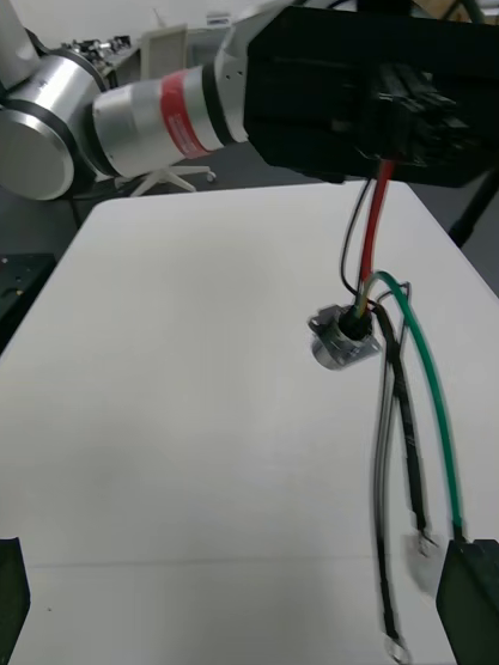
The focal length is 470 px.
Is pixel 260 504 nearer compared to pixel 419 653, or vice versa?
pixel 419 653

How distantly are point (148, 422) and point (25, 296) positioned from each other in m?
1.675

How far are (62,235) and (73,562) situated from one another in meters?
2.658

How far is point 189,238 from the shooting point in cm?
92.9

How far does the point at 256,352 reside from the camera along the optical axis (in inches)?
24.80

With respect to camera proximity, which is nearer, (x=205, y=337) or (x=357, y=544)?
(x=357, y=544)

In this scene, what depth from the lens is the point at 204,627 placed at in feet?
1.187

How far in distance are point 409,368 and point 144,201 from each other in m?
0.781

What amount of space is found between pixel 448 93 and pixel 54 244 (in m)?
2.776

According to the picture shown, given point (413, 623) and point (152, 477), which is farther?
point (152, 477)

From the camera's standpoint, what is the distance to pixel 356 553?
40.3cm

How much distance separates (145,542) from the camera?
421mm

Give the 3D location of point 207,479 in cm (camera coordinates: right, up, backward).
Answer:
(-4.2, -14.7, -47.3)

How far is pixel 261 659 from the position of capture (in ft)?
1.124

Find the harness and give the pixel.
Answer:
(373, 221)

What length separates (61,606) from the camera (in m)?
0.378

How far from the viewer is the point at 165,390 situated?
22.89 inches

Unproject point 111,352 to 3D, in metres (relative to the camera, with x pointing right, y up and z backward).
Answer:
(-0.191, -0.027, -0.649)
